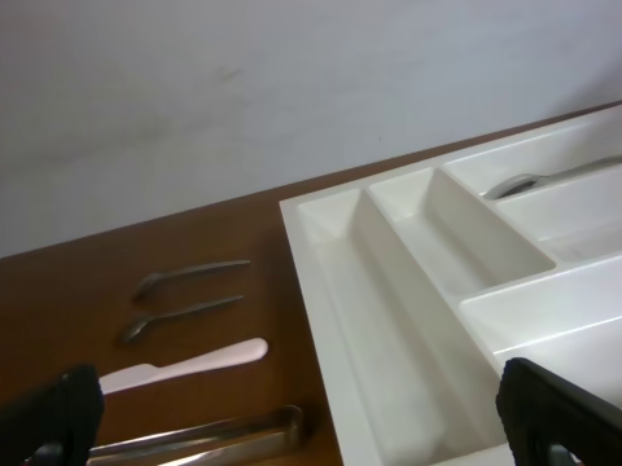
If detections are sorted by top-left-origin y in descending order, which comes first, the metal utensil at <252, 439> or the pale plastic utensil at <245, 351>?
the metal utensil
If a horizontal line swept up the image from its bottom edge, which would it touch first, the metal utensil at <252, 439> or the pale plastic utensil at <245, 351>?
the metal utensil
After the wrist spins the camera 180 degrees about its viewing axis, where does the tray at <556, 276> appear, left or right?
left
